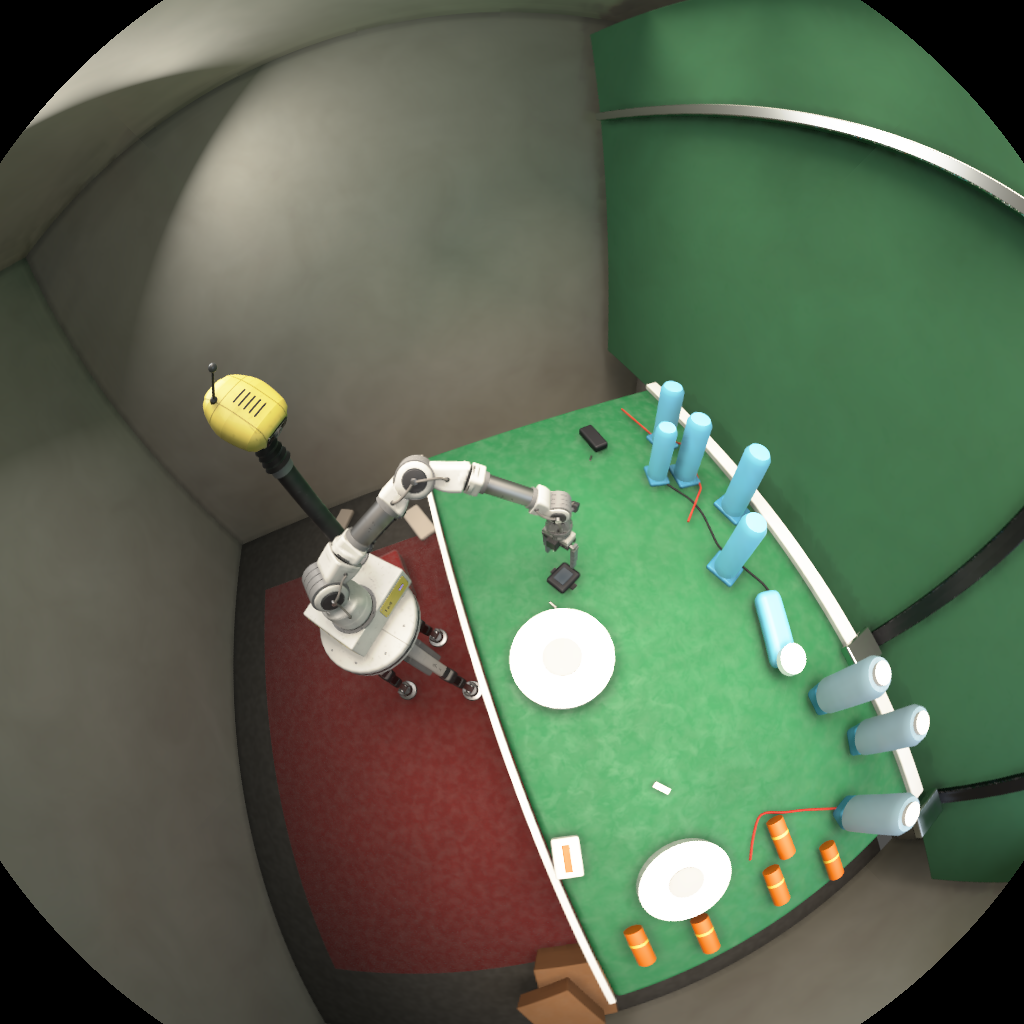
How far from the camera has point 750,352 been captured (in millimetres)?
1025

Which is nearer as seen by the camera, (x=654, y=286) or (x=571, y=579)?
(x=571, y=579)

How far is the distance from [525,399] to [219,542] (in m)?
2.359

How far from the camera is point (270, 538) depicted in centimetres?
234.8

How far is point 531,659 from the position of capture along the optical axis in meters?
0.935

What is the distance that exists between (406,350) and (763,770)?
2266mm

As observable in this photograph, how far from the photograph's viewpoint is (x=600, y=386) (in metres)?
2.402

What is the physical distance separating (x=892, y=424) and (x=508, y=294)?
176.7 cm

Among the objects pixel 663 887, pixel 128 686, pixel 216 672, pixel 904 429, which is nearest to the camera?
pixel 663 887

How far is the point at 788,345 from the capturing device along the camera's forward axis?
33.44 inches

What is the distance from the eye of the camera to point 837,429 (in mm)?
782

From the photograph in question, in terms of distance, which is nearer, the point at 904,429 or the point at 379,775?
the point at 904,429

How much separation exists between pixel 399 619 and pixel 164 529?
1824 mm

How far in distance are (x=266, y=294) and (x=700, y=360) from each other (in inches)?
77.15

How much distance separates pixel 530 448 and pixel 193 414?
188.9 cm

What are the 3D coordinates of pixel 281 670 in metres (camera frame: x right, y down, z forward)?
(-1.330, 0.915, 1.737)

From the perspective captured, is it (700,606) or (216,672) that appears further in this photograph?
(216,672)

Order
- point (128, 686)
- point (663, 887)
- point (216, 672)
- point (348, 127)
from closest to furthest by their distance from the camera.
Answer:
point (663, 887)
point (348, 127)
point (128, 686)
point (216, 672)

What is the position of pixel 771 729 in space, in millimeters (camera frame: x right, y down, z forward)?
(707, 593, 723)

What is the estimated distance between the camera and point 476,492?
824 mm

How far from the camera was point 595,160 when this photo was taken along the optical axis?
4.002 feet

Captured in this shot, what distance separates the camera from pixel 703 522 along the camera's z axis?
1142mm

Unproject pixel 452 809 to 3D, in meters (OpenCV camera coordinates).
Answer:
(-0.263, 1.314, 1.270)
